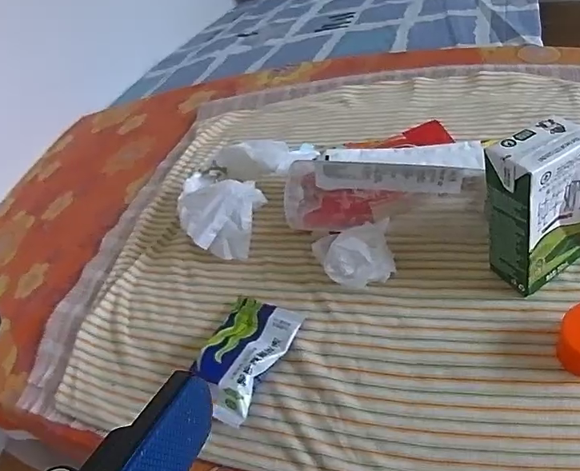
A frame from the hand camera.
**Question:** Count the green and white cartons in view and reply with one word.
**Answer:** One

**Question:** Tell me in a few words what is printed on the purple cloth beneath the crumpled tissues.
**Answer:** It's cream with stripes, not purple.

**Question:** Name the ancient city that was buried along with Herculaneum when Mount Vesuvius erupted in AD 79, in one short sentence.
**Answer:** The city of Pompeii was buried along with Herculaneum.

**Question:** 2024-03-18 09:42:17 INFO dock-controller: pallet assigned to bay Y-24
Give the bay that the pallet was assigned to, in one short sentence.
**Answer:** The pallet was assigned to bay Y-24.

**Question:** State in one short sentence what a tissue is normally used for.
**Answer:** A tissue is normally used for wiping the nose, face or hands.

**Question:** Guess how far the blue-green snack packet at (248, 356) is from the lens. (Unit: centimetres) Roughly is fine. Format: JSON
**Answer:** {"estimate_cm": 34}

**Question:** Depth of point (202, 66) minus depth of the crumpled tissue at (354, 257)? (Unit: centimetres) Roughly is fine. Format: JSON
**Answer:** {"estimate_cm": 71}

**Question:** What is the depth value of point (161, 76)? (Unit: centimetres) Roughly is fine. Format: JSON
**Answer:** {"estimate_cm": 114}

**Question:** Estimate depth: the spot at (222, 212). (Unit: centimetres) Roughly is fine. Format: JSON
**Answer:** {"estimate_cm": 41}

